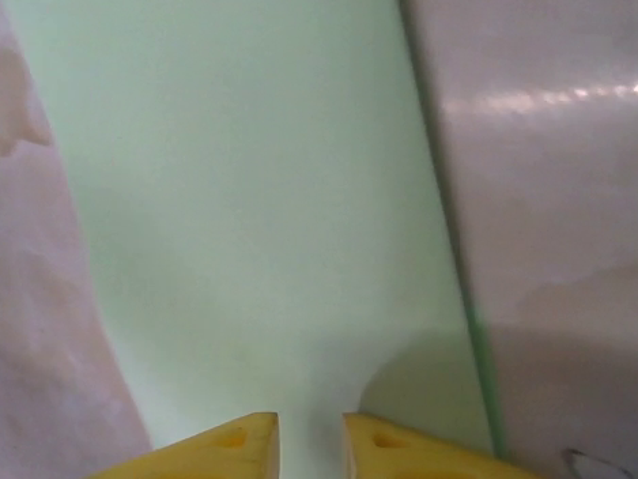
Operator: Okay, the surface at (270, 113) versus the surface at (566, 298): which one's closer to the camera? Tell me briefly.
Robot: Looks like the surface at (566, 298).
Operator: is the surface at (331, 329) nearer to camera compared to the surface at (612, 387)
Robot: No.
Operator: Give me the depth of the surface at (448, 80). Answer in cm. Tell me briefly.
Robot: 6.7 centimeters from the camera.
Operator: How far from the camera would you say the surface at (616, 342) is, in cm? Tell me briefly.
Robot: Looks like 6.3 centimeters.
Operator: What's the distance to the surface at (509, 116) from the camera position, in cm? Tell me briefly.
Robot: That's 6.3 centimeters.
